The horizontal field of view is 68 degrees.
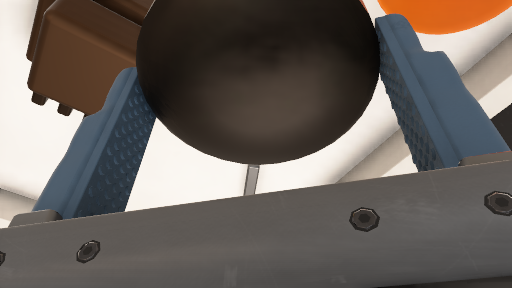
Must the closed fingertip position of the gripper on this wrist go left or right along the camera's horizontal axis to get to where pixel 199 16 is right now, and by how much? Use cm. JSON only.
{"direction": "left", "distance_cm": 1.9}

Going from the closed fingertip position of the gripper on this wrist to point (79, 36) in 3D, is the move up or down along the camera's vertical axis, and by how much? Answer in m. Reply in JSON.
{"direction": "up", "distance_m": 0.050}

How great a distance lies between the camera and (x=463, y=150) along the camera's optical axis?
8.3 centimetres

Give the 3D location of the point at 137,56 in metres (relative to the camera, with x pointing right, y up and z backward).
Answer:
(-0.042, 0.031, -0.136)

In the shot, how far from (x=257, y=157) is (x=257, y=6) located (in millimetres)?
66

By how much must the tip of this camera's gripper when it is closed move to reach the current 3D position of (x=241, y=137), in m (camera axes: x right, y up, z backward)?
(-0.007, -0.029, -0.002)

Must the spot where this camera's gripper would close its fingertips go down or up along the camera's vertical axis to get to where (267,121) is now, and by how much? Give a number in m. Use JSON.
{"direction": "down", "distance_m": 0.023}

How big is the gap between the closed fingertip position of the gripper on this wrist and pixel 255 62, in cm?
2.3

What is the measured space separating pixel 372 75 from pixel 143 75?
0.083 meters

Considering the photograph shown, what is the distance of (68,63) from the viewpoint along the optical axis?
1.004 feet

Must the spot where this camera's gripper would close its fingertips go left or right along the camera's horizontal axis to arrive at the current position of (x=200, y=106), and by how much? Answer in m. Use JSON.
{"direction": "left", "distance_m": 0.021}

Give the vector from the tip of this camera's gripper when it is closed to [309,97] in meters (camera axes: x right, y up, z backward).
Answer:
(0.019, -0.015, 0.013)

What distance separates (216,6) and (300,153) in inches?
2.78

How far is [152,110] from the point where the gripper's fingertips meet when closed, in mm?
46

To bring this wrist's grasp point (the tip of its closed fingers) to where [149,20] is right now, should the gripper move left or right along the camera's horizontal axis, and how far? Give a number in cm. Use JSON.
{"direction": "left", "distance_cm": 3.6}

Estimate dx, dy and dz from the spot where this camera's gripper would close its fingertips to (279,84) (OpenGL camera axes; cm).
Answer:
(0.8, -1.1, 1.7)

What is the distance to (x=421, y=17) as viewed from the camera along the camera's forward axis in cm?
27.1

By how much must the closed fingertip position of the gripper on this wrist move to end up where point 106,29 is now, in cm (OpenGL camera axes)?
(-11.9, 5.9, -15.0)

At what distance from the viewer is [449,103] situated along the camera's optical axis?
0.095m

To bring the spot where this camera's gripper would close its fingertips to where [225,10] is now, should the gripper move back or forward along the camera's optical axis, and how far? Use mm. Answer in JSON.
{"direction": "back", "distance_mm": 33}
